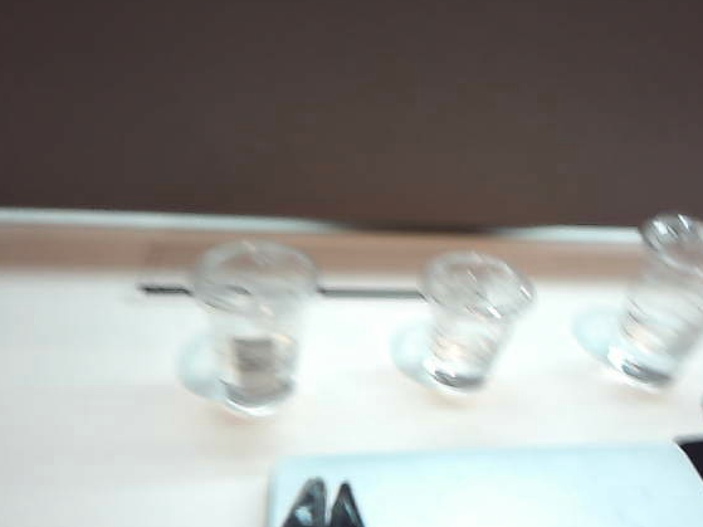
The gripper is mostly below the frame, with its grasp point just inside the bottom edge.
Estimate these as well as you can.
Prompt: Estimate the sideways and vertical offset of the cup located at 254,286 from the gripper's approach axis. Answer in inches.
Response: Go 3.7 in to the left and 5.4 in down.

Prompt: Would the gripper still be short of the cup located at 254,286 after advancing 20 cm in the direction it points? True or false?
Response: true

